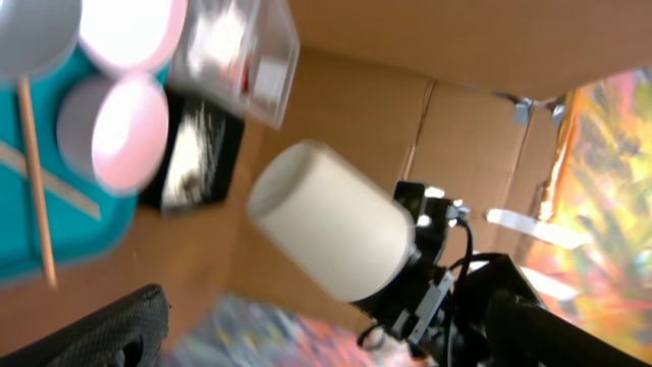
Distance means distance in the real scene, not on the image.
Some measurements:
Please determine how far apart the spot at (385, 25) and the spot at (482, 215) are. They're about 618mm apart.
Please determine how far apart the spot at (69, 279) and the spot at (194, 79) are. They're about 284mm apart.
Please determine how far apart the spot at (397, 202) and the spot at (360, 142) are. They're about 693mm apart.
